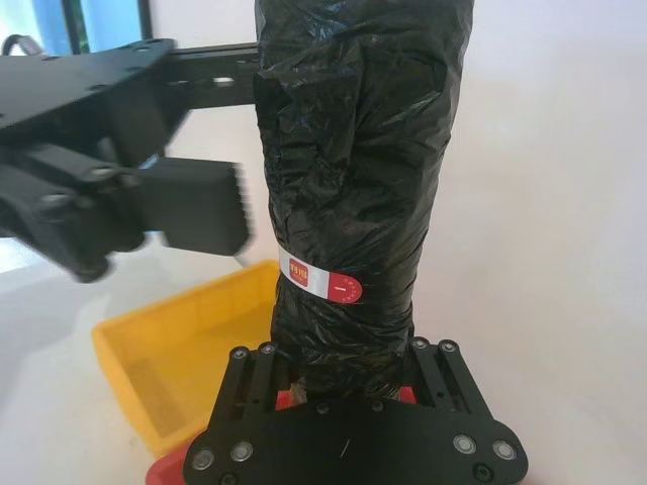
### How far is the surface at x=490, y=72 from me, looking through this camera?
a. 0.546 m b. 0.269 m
b

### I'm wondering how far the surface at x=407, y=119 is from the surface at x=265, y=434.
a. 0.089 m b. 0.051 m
a

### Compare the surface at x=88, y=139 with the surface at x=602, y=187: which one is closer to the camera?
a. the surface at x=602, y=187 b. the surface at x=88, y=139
b

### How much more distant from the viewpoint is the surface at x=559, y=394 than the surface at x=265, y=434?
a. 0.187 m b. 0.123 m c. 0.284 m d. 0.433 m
a

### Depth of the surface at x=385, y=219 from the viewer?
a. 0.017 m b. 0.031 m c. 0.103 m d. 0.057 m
c

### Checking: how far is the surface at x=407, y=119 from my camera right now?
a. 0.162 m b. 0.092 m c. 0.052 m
b

